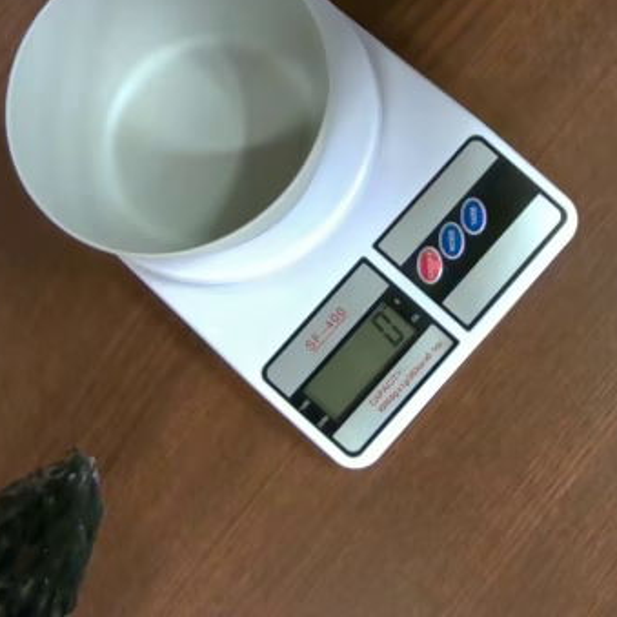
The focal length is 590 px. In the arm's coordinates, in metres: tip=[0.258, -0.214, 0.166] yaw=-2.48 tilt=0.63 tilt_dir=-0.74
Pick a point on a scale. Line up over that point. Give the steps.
Scale: pixel (350, 306)
Where the gripper would land: (429, 430)
Gap right in the image ≈ -0.033 m
Gap up in the image ≈ 0.054 m
Image right, in the arm's axes = (cos(yaw), sin(yaw)) = (cos(-2.48), sin(-2.48)) = (-0.789, -0.614)
Image up, in the arm's axes = (-sin(yaw), cos(yaw)) = (0.614, -0.789)
Move = gap right * image right + gap up * image up = -0.033 * (-0.789, -0.614) + 0.054 * (0.614, -0.789) = (0.059, -0.022) m
Target = tip + move = (0.258, -0.214) + (0.059, -0.022) = (0.317, -0.236) m
Length of the move = sqrt(0.059^2 + (-0.022)^2) = 0.063 m
Lined up before the move (within 0.02 m)? 0.063 >= 0.02, so no
